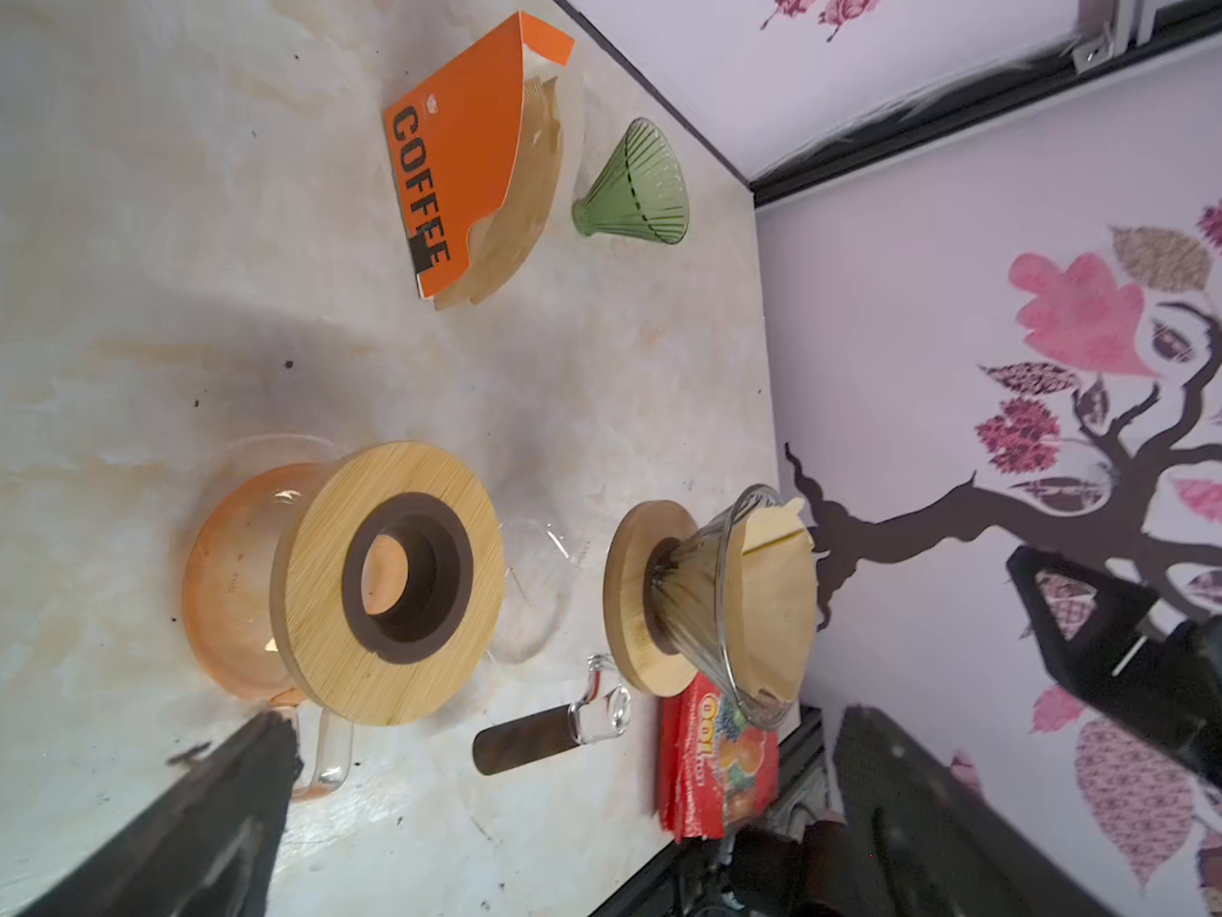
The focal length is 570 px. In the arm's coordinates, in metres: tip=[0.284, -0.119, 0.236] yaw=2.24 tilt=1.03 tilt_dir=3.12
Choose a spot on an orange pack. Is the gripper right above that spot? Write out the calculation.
Orange pack: at (453, 122)
Spot straight below the gripper: (165, 651)
Offset right in the picture: about 0.085 m
Offset up in the picture: about 0.261 m
Picture right, in the arm's axes = (cos(yaw), sin(yaw)) = (cos(2.24), sin(2.24)) = (-0.620, 0.784)
Picture up, in the arm's axes = (-sin(yaw), cos(yaw)) = (-0.784, -0.620)
Move = offset right * picture right + offset up * picture up = 0.085 * (-0.620, 0.784) + 0.261 * (-0.784, -0.620) = (-0.257, -0.095) m
Target = tip + move = (0.284, -0.119) + (-0.257, -0.095) = (0.027, -0.214) m
Distance to move = sqrt((-0.257)^2 + (-0.095)^2) = 0.274 m
Lined up (within 0.02 m)? 0.274 >= 0.02, so no
